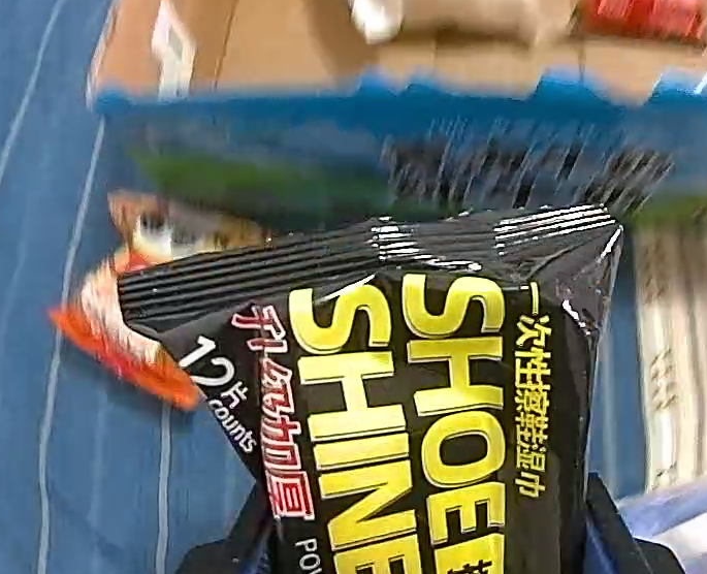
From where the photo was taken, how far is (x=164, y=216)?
30.6 centimetres

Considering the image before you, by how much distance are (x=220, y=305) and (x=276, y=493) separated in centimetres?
2.8

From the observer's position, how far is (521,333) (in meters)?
0.086

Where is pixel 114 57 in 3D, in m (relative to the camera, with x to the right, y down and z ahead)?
(-0.107, -0.101, 0.256)

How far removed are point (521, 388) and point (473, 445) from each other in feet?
0.035

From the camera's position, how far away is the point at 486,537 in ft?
0.294

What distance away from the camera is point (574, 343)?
8.7 cm

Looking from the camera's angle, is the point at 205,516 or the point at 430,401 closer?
the point at 430,401

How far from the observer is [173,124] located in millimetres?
245

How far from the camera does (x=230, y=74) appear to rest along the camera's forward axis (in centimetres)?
36.6

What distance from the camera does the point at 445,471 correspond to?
8.8cm

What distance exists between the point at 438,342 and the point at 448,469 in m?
0.019

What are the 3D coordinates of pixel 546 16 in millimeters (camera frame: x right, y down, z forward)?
(114, -167, 353)

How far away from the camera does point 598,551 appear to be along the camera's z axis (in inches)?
3.35

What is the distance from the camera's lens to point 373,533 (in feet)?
0.292

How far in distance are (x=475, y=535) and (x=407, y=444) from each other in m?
0.019

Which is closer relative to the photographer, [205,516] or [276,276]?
[276,276]

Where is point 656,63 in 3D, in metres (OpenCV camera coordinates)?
(0.179, -0.138, 0.338)

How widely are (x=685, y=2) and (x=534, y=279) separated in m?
0.331

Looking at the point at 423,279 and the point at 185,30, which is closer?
the point at 423,279

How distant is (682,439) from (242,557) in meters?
0.275
